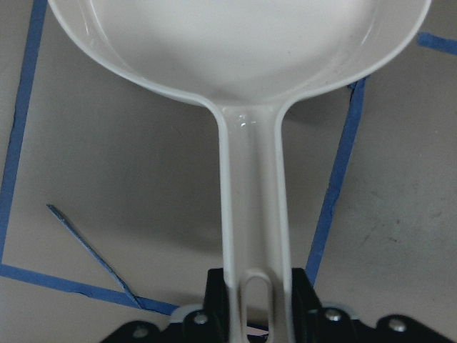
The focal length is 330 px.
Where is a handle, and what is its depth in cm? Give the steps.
Position in the image: (253, 185)
Edge pixels: (223, 226), (287, 224)
Span in the image = sqrt((287 - 223)^2 + (226 - 224)^2) = 64 px
Real span ≈ 2.8 cm
Distance = focal length * real span / span in the image = 330 * 2.8 / 64 = 14.4 cm
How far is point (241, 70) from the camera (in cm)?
22.0
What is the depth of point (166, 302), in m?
0.255
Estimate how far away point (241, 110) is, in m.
0.162
